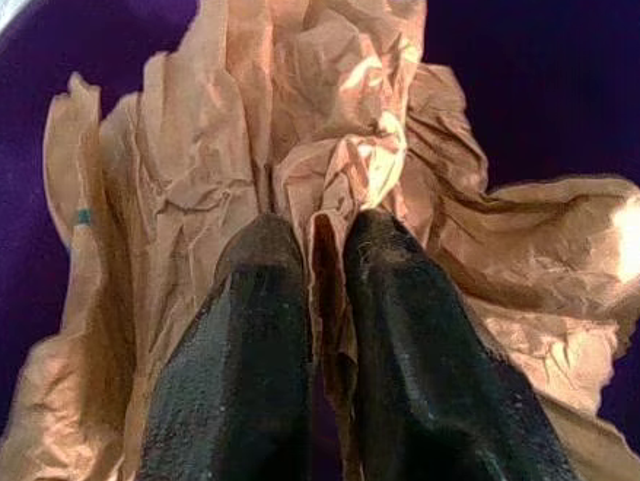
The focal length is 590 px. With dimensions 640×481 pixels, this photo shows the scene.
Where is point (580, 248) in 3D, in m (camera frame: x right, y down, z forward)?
(0.047, 0.001, 0.112)

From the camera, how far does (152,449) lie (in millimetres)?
62

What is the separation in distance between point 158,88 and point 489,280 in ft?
0.283

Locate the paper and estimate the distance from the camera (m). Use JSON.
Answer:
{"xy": [238, 159], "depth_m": 0.118}

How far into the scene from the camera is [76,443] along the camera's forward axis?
0.099m

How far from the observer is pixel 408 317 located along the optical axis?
71mm

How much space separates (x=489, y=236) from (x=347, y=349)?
48mm

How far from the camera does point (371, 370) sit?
0.074 m

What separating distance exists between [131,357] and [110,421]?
1.7 centimetres

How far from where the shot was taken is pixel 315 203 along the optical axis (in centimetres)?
10.1

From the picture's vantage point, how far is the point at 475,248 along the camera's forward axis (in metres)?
0.125

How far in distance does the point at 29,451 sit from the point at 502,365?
0.253 ft

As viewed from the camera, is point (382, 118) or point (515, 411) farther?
point (382, 118)

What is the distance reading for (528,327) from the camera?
0.385ft

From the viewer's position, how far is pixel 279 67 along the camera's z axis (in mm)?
124

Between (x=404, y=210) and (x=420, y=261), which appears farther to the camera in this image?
(x=404, y=210)

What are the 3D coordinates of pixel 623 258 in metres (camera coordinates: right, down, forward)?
(0.053, 0.003, 0.109)

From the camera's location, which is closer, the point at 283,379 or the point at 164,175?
the point at 283,379
